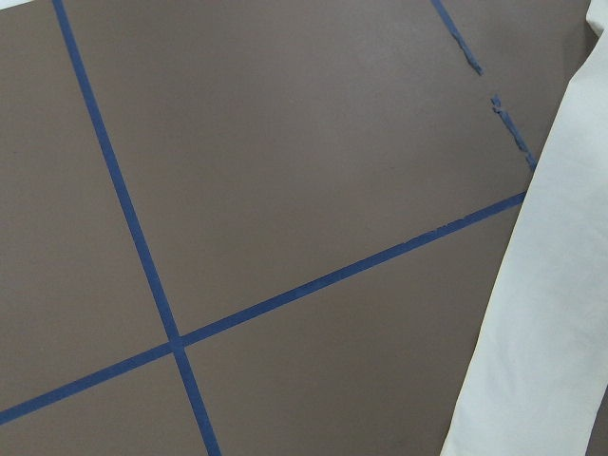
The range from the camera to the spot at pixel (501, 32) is 50.7 cm.
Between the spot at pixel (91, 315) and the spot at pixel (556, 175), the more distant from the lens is the spot at pixel (556, 175).
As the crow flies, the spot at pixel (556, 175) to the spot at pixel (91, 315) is 47.6 cm.
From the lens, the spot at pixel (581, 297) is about 42.8 cm away.
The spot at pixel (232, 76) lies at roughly 46.2 cm from the camera.
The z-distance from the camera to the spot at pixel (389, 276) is 42.0 cm.
